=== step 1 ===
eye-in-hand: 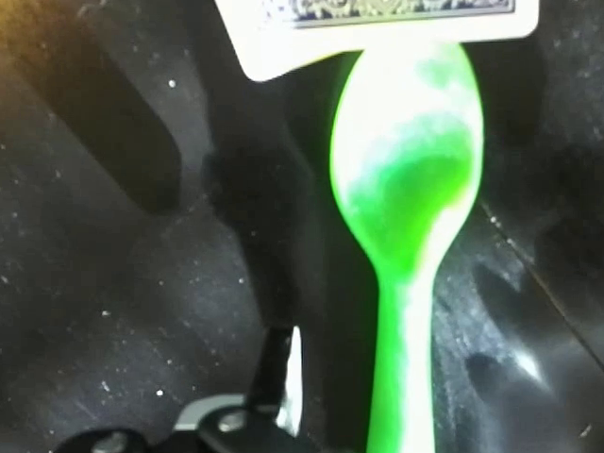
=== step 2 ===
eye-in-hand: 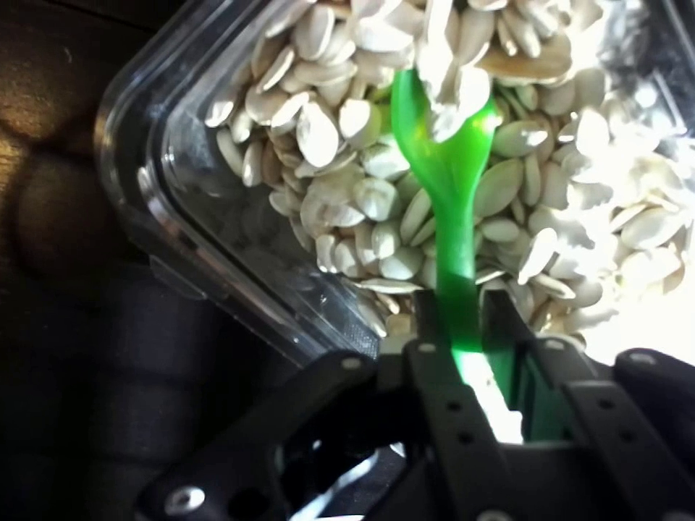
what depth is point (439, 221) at 157 mm
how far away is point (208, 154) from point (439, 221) 72 mm
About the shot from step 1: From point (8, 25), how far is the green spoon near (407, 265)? 95 mm
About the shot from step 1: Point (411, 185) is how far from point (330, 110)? 25 mm
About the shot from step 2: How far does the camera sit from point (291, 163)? 161 mm
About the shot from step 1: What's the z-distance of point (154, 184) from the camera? 159 mm
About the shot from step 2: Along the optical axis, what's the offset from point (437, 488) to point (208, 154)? 79 mm
